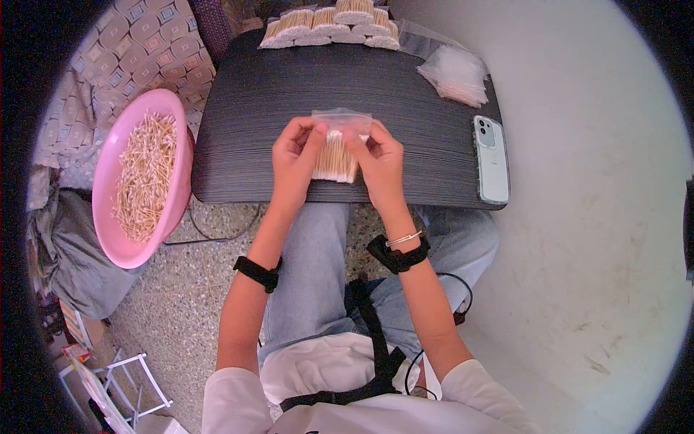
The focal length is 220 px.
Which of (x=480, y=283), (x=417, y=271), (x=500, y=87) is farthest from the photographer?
(x=480, y=283)

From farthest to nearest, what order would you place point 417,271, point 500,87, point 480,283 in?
point 480,283 → point 500,87 → point 417,271

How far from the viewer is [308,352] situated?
338 millimetres

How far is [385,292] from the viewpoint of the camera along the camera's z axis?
1.577ft

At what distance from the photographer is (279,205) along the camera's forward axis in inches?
10.21

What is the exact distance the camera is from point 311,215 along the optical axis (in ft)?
1.065

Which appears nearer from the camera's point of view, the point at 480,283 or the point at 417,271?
the point at 417,271

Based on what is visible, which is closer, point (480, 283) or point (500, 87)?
point (500, 87)

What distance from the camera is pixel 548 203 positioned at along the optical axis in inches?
12.76

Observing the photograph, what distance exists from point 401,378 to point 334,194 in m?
0.360

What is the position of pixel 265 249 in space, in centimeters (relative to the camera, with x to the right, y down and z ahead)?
(-12.7, 2.6, 26.7)

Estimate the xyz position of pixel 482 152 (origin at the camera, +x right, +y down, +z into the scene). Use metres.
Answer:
(0.215, -0.140, 0.342)

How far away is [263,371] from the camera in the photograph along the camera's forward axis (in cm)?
33.1

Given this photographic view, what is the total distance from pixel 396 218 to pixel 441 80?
27.7 centimetres

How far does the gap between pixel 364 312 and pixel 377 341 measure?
0.080 m

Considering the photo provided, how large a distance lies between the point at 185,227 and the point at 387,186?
89.7 cm

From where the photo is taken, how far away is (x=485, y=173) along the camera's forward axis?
13.60 inches

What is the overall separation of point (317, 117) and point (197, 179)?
227 millimetres

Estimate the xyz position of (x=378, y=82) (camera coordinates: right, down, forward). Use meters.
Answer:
(0.026, -0.253, 0.320)

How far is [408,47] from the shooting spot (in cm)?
32.5

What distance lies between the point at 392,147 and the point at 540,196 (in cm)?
33.5

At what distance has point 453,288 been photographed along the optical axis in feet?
1.408
